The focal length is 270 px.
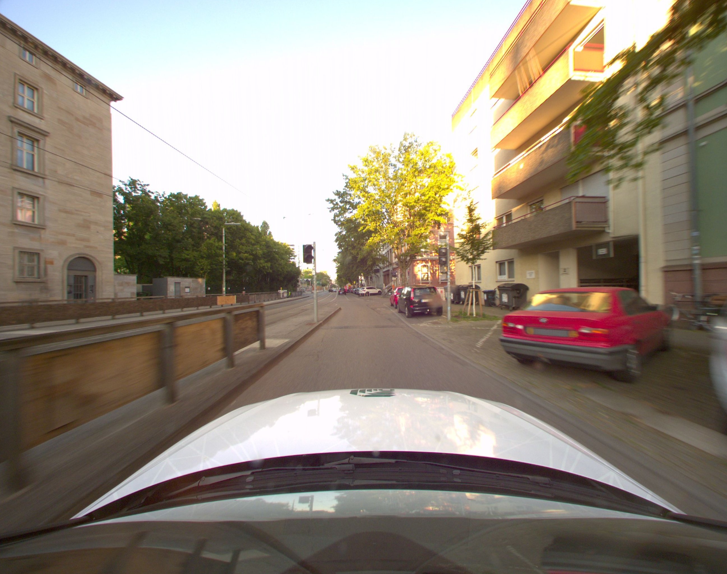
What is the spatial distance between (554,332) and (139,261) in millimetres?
45593

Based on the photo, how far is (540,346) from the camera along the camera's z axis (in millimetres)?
4079

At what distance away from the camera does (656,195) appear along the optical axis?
8378mm

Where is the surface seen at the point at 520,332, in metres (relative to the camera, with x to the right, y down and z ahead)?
(2.58, 0.74, 4.44)

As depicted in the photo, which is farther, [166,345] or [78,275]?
[78,275]

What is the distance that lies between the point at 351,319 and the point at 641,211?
11297 mm

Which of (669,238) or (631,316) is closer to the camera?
(631,316)

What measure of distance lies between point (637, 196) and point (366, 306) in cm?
1608

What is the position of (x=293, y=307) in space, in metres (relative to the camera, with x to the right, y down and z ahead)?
(-5.49, 1.58, 21.56)

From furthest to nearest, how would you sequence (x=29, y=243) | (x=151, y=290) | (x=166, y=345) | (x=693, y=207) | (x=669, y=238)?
(x=151, y=290) → (x=29, y=243) → (x=669, y=238) → (x=693, y=207) → (x=166, y=345)

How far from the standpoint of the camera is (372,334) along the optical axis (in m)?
8.78

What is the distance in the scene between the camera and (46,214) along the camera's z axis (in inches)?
851

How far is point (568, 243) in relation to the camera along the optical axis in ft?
38.4

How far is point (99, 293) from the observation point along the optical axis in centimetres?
2523

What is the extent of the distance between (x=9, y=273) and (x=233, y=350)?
2702cm

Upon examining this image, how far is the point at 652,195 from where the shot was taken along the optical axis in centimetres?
850

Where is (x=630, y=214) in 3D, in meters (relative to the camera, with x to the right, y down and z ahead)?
(9.16, -2.48, 9.17)

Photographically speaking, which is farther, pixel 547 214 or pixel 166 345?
pixel 547 214

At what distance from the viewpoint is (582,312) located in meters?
3.91

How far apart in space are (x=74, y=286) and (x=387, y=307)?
1050 inches

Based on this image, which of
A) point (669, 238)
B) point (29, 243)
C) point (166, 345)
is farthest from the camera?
point (29, 243)

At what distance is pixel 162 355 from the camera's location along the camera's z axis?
3.31 meters

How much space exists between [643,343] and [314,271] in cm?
954
